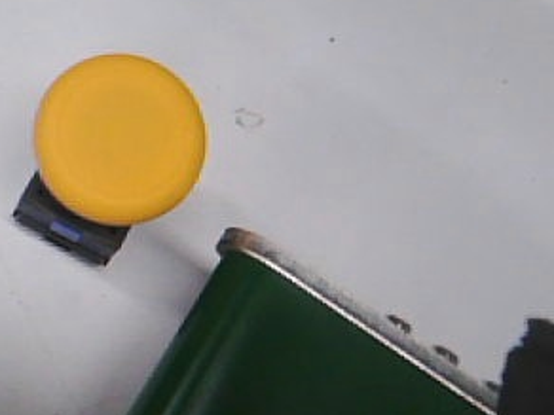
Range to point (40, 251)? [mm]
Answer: 262 mm
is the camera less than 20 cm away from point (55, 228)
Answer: no
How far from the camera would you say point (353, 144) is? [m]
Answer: 0.298 m
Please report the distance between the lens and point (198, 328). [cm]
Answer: 20.9 cm
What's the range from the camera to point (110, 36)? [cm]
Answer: 28.0 cm
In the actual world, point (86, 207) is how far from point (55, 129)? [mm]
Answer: 18 mm
